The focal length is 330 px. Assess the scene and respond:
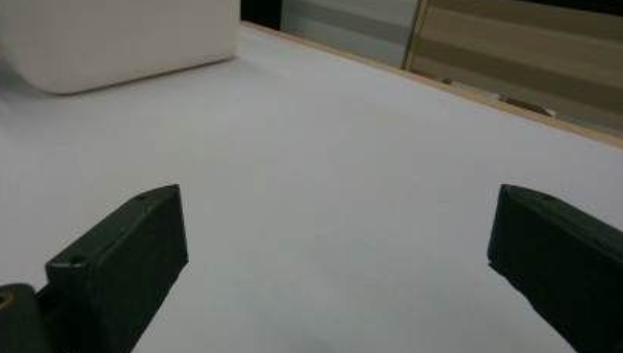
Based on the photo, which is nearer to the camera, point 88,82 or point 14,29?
point 14,29

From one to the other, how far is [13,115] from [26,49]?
0.194 ft

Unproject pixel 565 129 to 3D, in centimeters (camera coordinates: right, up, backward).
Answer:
(29.7, 5.5, -39.1)

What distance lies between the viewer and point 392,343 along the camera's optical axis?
152 millimetres

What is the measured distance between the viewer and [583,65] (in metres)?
1.126

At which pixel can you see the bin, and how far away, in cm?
(114, 32), 31.5 cm

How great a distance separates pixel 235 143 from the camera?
27.9 centimetres

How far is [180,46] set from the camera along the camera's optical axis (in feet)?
1.236

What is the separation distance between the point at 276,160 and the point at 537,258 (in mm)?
207

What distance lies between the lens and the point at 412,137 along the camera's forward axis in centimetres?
31.9

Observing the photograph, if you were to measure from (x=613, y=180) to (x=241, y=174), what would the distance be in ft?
1.030

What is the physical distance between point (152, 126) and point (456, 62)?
138.2 cm

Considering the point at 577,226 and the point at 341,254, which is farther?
the point at 341,254

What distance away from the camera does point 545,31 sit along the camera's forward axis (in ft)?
3.769

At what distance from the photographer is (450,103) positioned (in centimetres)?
39.8

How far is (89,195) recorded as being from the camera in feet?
0.693

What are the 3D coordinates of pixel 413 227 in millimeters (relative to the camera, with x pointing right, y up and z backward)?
(66, -33, -216)

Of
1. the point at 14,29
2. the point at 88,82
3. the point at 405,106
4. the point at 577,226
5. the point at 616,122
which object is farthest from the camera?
the point at 616,122
